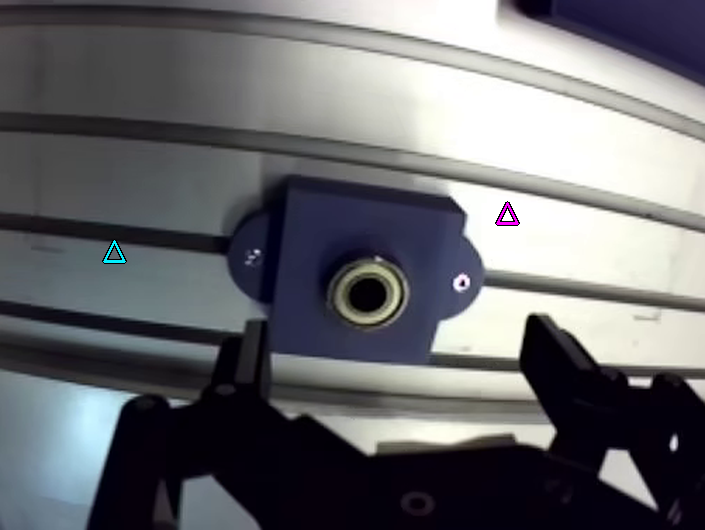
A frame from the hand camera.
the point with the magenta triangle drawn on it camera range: 24.9 centimetres
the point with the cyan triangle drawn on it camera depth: 23.7 centimetres
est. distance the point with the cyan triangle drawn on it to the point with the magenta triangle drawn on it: 18.6 centimetres
